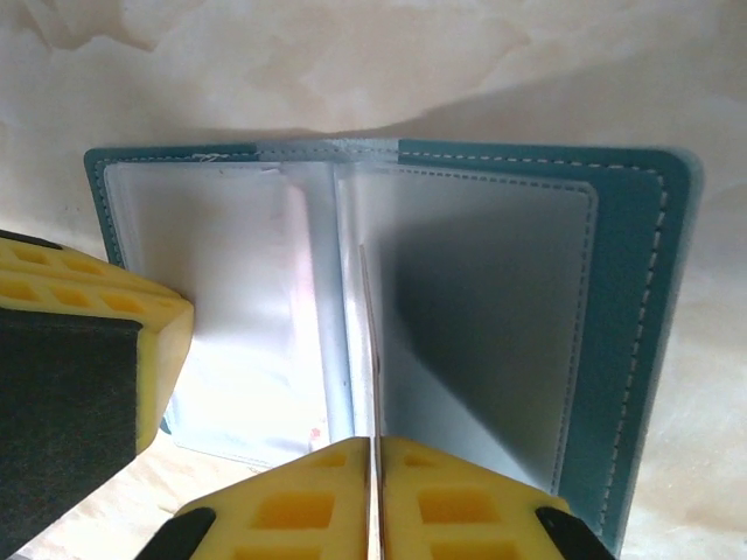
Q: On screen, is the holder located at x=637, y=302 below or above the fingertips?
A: above
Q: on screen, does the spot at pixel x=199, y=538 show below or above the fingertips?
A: below
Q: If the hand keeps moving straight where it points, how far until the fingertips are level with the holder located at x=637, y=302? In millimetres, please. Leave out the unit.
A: 23
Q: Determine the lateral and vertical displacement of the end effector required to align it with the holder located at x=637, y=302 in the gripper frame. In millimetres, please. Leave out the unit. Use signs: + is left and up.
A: -60, 24
